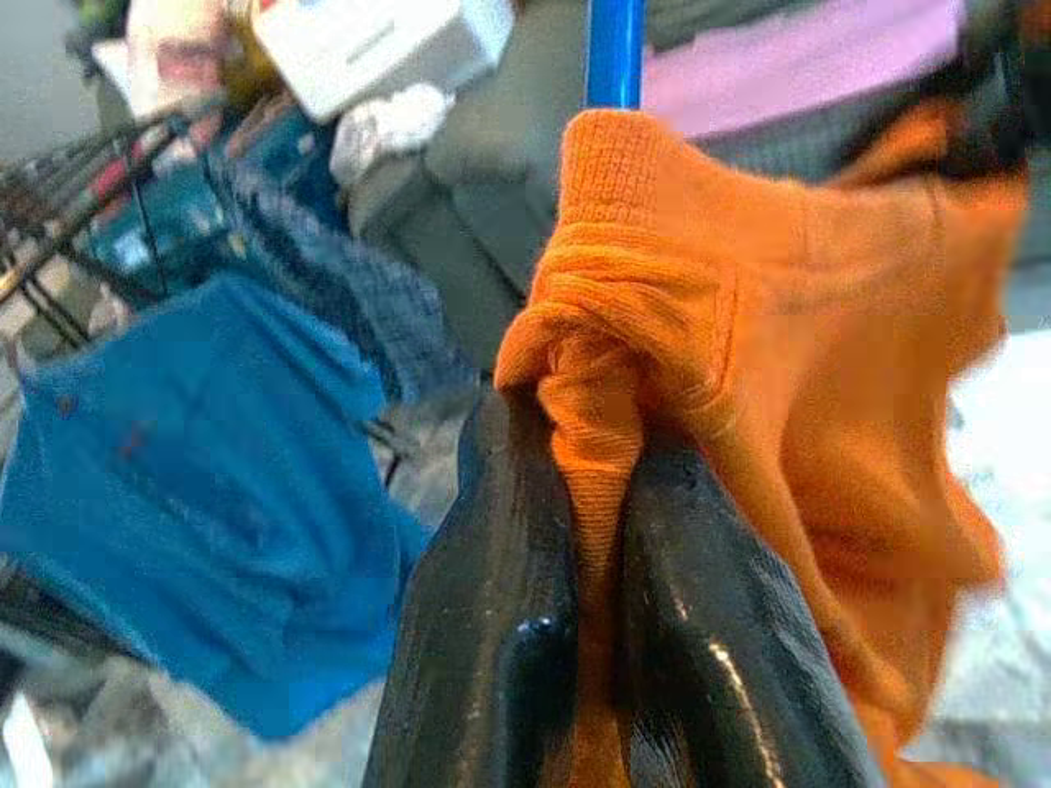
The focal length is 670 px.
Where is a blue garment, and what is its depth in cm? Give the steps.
Position in the image: (191, 491)
Endpoints: (123, 643), (335, 332)
Apparent size = sqrt((335 - 123)^2 + (643 - 332)^2) = 376 px
Real size ≈ 44.0 cm
Depth = focal length * real size / apparent size = 670 * 44.0 / 376 = 78.4 cm
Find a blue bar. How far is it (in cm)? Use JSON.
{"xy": [621, 86], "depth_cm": 9.4}
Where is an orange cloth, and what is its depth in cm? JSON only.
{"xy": [706, 291], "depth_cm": 7.7}
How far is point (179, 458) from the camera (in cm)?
73.1
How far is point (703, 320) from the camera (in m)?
0.075
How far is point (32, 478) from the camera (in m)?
0.674
